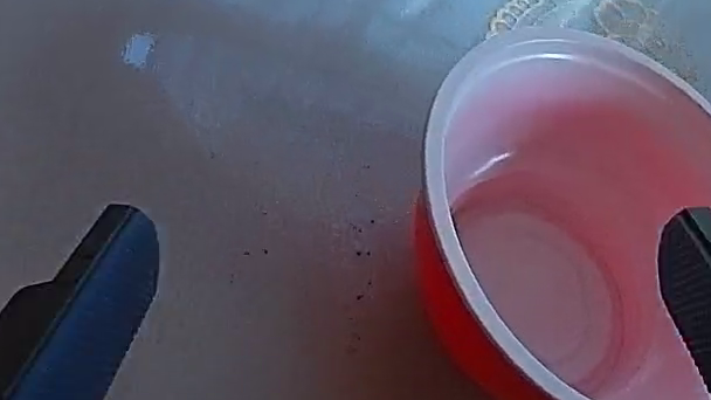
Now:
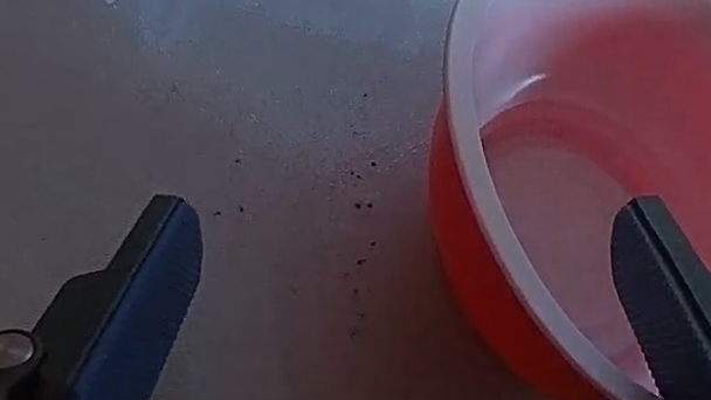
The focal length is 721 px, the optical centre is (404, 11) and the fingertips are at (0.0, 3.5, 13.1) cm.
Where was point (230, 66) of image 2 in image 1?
[255, 131]
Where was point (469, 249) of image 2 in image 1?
[443, 294]
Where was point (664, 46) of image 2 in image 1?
[621, 133]
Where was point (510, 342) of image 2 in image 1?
[481, 369]
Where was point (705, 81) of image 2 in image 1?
[658, 164]
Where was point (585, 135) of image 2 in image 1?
[548, 204]
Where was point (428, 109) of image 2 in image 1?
[415, 178]
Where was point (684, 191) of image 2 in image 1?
[637, 254]
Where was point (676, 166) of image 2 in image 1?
[631, 234]
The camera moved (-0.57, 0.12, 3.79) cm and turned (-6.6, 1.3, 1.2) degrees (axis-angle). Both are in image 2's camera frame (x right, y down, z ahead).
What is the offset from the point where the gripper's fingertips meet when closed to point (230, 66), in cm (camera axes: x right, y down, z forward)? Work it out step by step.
In image 1: (255, 131)
Lens distortion: too large to triangulate
Depth by eye: about 15.8 cm
Right of the camera = (x - centre x) * depth / focal length = (230 - 404) * 15.8 / 721 = -3.8 cm
Down from the camera = (y - centre y) * depth / focal length = (66 - 11) * 15.8 / 721 = 1.2 cm
From the fingertips = (right, down, depth) - fingertips = (-3.8, 1.2, 15.8) - (0.0, 3.5, 13.1) = (-3.8, -2.3, 2.7) cm
Is that point where the fingertips would close? no
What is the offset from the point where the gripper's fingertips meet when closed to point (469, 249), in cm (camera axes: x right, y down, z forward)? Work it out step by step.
In image 1: (443, 294)
Lens distortion: too large to triangulate
Depth by eye: about 11.0 cm
Right of the camera: about 1.0 cm
Down from the camera: about 3.8 cm
From the fingertips = (right, down, depth) - fingertips = (1.0, 3.8, 11.0) - (0.0, 3.5, 13.1) = (1.0, 0.3, -2.1) cm
Is that point where the fingertips would close? yes
